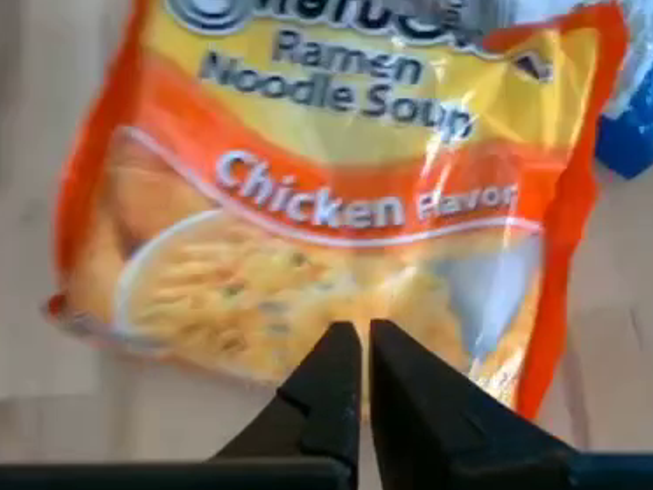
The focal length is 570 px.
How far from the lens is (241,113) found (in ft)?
0.451

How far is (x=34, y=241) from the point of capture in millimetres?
173

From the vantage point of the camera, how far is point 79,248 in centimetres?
13.7

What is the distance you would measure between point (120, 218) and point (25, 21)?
10.9cm

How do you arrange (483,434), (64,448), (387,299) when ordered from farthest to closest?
(64,448), (387,299), (483,434)

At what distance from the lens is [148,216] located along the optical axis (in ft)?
0.441

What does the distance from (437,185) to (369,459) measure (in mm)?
77

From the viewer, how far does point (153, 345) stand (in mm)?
136

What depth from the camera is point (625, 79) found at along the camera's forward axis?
163mm

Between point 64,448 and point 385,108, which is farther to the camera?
point 64,448

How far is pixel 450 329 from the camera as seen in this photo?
0.431 feet

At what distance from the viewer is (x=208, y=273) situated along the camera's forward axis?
0.436 ft

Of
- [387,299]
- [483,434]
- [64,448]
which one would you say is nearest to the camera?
[483,434]

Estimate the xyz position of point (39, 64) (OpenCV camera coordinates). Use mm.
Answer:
(-98, -62, 190)

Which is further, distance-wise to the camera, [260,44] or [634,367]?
[634,367]

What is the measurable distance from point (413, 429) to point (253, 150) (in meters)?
0.083

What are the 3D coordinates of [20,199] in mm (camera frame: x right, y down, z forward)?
(-97, -14, 177)

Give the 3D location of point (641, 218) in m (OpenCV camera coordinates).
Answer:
(0.095, -0.008, 0.174)

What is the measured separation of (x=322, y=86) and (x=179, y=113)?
1.38 inches

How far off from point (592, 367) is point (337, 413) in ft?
0.393

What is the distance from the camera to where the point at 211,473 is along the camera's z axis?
35 mm

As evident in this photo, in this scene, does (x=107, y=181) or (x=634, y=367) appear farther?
(x=634, y=367)
